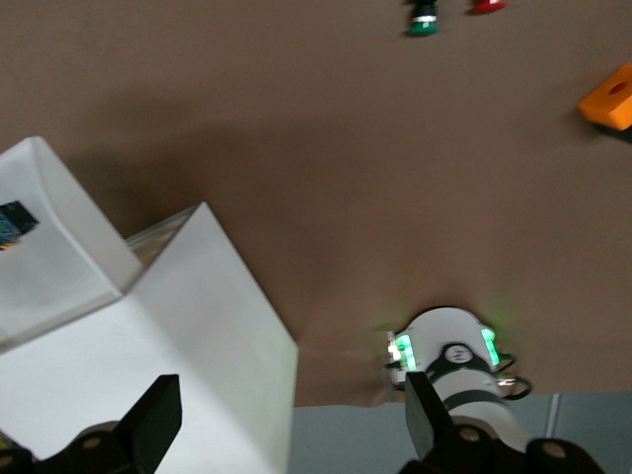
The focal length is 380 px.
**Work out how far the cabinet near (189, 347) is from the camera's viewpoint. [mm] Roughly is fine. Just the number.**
447

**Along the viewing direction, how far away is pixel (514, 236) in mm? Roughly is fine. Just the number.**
651

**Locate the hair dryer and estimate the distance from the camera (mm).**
Not in this picture.

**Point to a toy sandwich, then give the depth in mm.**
Not in this picture.

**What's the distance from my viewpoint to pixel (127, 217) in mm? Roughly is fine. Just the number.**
670

